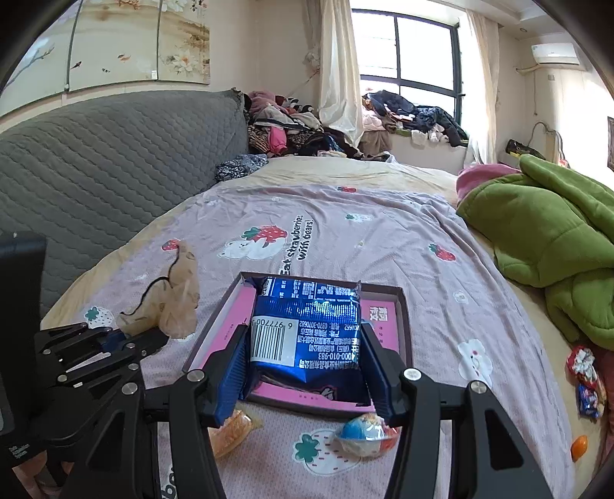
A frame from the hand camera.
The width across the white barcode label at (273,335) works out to two centimetres.
